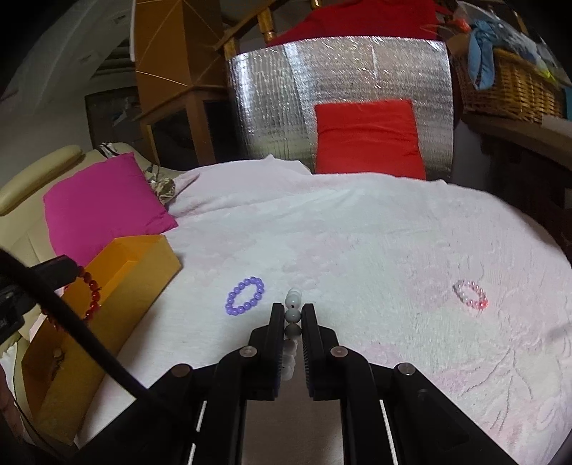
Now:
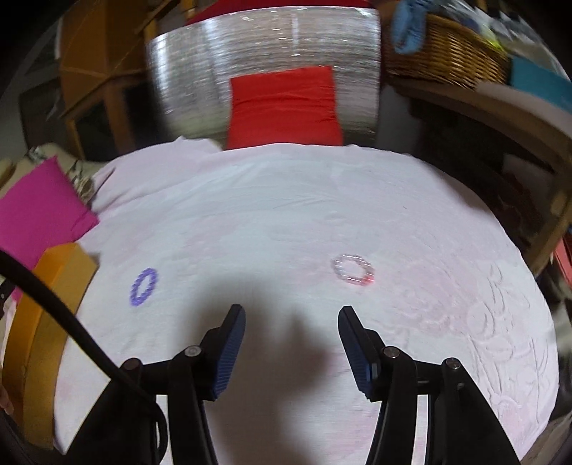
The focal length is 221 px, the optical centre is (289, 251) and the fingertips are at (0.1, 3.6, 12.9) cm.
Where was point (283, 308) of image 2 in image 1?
[418, 327]
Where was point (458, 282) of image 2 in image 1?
[544, 309]
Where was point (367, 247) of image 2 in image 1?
[476, 275]
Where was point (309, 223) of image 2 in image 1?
[423, 249]
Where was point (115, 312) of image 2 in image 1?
[206, 320]
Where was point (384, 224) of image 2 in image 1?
[485, 255]
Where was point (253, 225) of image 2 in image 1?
[371, 246]
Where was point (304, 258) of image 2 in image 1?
[428, 282]
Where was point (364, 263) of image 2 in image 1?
[478, 289]
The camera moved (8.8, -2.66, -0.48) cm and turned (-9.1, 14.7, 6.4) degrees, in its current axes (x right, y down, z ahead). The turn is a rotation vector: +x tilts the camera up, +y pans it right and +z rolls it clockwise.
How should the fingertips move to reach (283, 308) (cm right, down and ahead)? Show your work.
In image 1: (418, 327)
Lens distortion: too large to triangulate
Depth by eye ≈ 22.6 cm
Right of the camera = (x - centre x) × depth / focal length = (283 - 289) × 22.6 / 221 = -0.6 cm
Down from the camera = (y - centre y) × depth / focal length = (308 - 251) × 22.6 / 221 = 5.8 cm
From the fingertips = (right, down, depth) - fingertips = (-0.6, 5.8, 22.6) - (0.1, 3.6, 12.9) = (-0.7, 2.2, 9.7) cm
Would the fingertips close on that exact spot? no
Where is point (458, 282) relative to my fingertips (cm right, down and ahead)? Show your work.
In image 1: (544, 309)
Lens distortion: too large to triangulate
Depth by eye ≈ 23.0 cm
Right of the camera ≈ 22.6 cm
Down from the camera ≈ 4.1 cm
From the fingertips = (right, down, depth) - fingertips = (22.6, 4.1, 23.0) - (0.1, 3.6, 12.9) = (22.5, 0.5, 10.1) cm
Would the fingertips close on that exact spot? no
